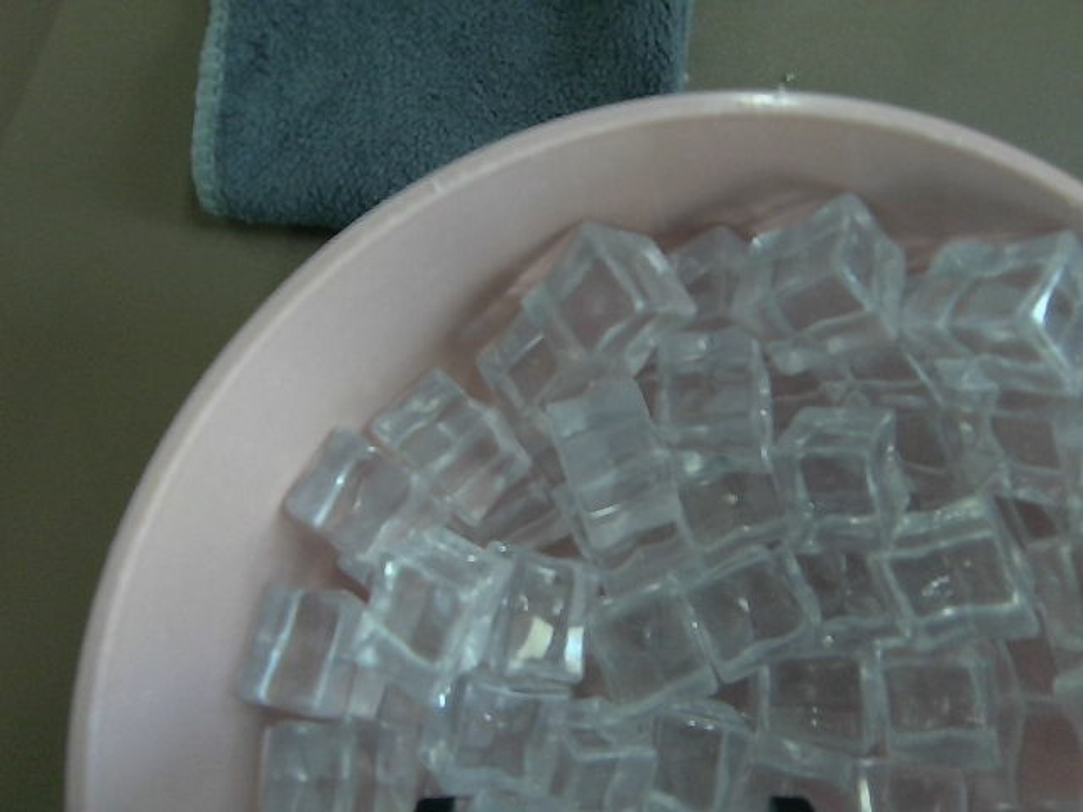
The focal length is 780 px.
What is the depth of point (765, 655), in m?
0.166
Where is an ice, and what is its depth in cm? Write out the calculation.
Position in the image: (818, 296)
Opposite edges: (789, 227), (850, 352)
Size in pixels = √((850 − 789)² + (352 − 227)²) = 139 px
Actual size ≈ 2.7 cm
Distance = focal length × actual size / size in pixels = 780 × 2.7 / 139 = 15.2 cm
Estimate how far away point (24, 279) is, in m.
0.204
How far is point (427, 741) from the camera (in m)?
0.161
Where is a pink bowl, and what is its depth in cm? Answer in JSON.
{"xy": [369, 313], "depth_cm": 13.1}
